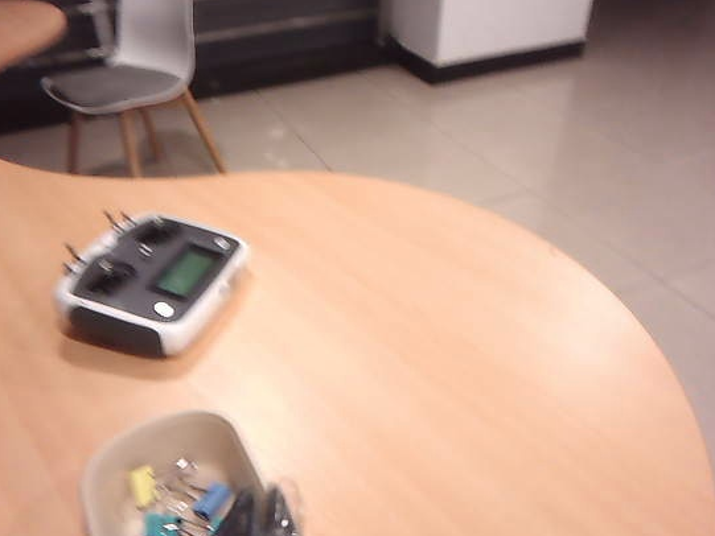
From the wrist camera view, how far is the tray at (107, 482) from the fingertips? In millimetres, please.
Approximately 384 mm.
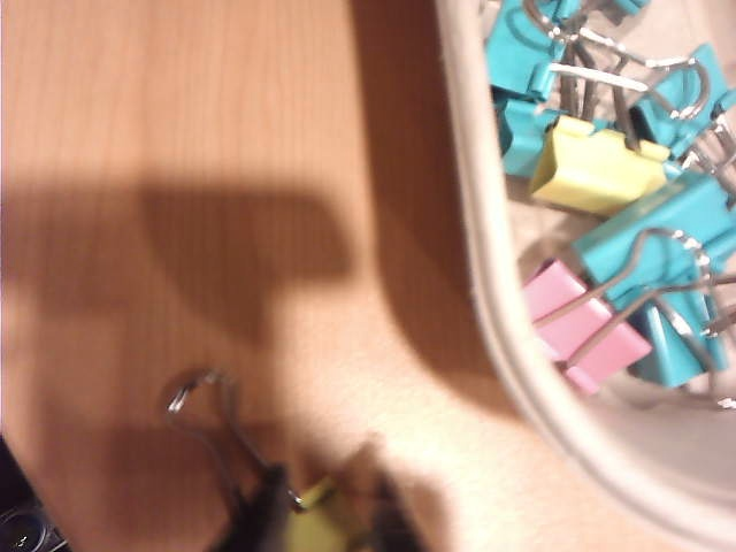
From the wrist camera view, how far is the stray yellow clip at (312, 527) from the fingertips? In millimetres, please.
Approximately 13 mm.
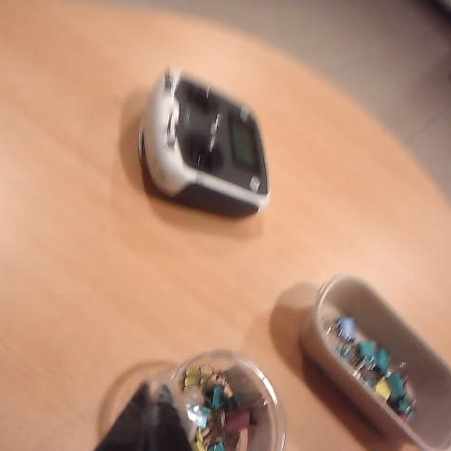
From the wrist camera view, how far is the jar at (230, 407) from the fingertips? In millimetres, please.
Approximately 286 mm.
